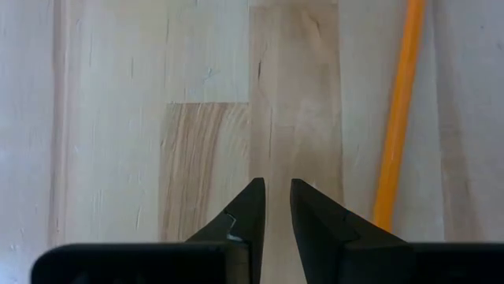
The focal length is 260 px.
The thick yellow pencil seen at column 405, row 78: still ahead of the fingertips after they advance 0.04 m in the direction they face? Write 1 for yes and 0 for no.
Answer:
0
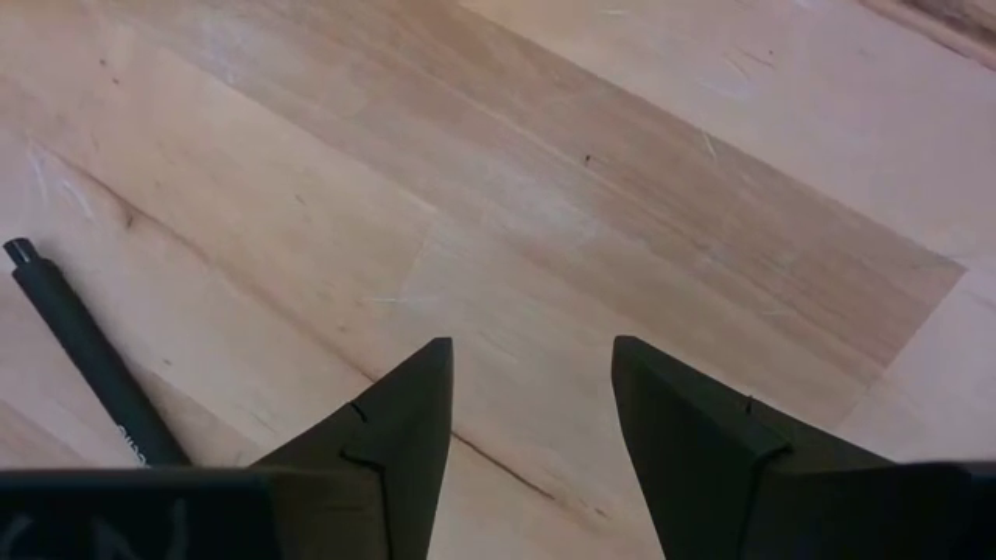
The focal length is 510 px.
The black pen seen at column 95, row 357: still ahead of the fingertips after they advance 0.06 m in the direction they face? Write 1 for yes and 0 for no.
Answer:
0
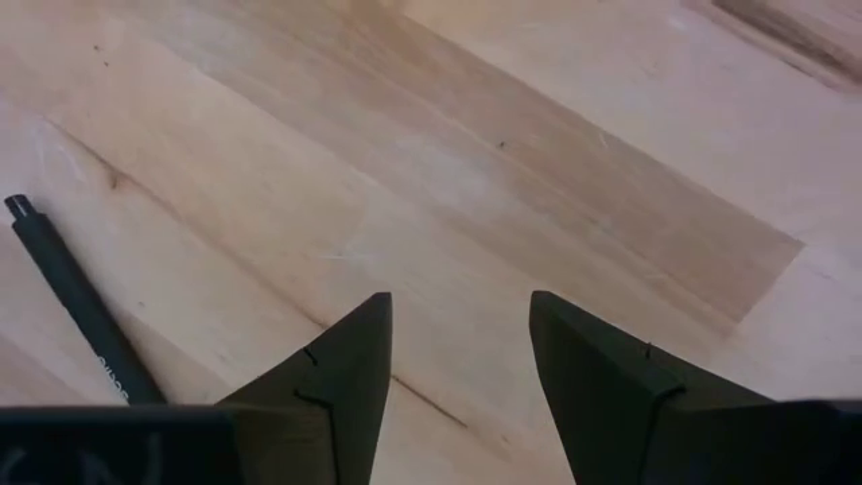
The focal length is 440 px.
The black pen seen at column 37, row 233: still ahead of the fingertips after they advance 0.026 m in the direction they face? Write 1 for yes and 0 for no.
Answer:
1
